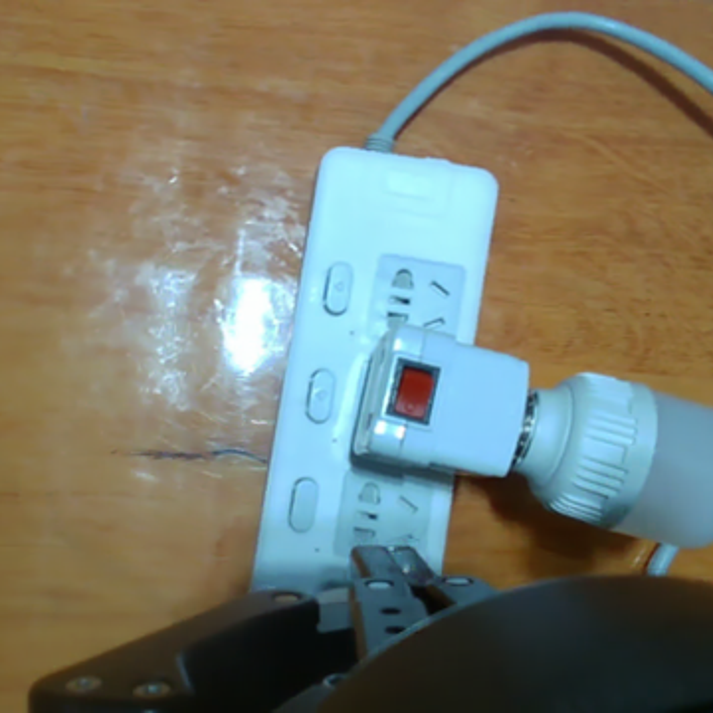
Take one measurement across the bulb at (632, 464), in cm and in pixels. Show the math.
Physical size ≈ 4.5 cm
Edges: (615, 530), (652, 392)
Size in the image = √((652 − 615)² + (530 − 392)²) = 143 px
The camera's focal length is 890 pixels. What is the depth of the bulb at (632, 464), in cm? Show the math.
Depth = focal length × physical size ÷ size in the image = 890 × 4.5 ÷ 143 = 28.0 cm
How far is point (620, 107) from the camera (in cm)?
38.2
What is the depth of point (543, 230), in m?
0.38
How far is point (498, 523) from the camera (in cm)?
36.8
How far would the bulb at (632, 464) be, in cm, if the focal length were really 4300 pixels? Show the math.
Depth = focal length × physical size ÷ size in the image = 4300 × 4.5 ÷ 143 = 135.3 cm
